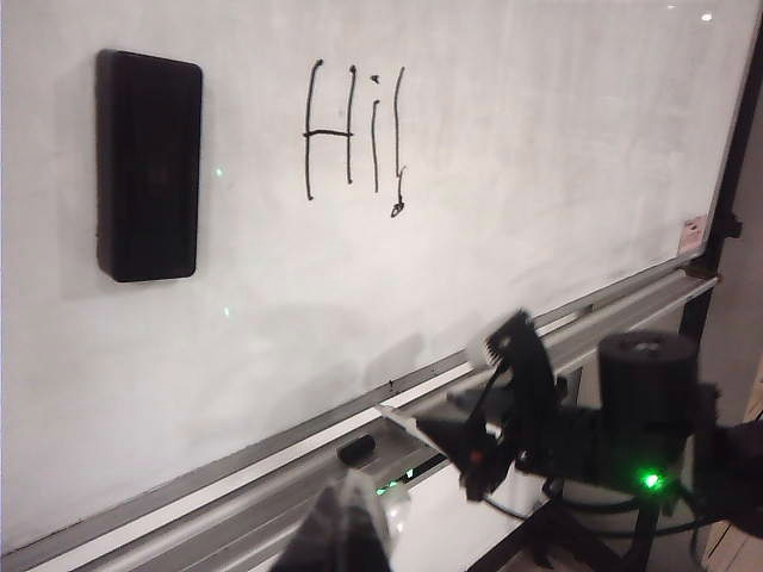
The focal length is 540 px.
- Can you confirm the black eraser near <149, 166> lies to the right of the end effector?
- No.
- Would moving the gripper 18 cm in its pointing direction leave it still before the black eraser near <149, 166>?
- Yes.
